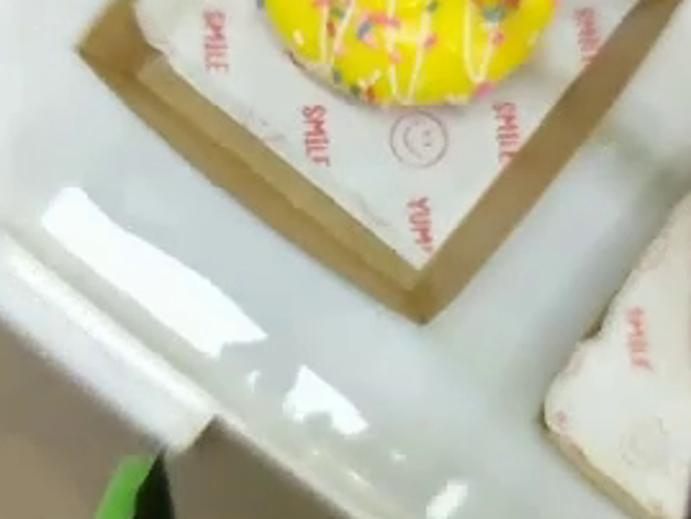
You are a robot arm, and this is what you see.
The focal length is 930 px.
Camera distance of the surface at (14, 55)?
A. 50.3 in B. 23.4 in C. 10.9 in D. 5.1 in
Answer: C.
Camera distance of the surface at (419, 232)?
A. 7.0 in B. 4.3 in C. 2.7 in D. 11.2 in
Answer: D.
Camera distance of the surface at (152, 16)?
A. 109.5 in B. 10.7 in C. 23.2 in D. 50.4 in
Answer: B.
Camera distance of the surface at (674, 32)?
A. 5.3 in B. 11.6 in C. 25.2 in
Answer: B.
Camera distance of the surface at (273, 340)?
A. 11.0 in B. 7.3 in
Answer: A.
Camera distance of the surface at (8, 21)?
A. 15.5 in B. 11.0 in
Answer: B.
